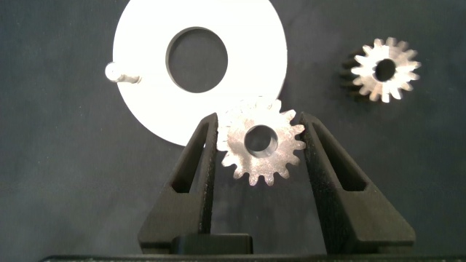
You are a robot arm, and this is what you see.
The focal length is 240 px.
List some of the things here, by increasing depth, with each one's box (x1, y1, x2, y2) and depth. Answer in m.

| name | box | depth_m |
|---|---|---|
| small metal peg | [105, 62, 141, 84] | 0.161 |
| white round disc | [114, 0, 287, 146] | 0.175 |

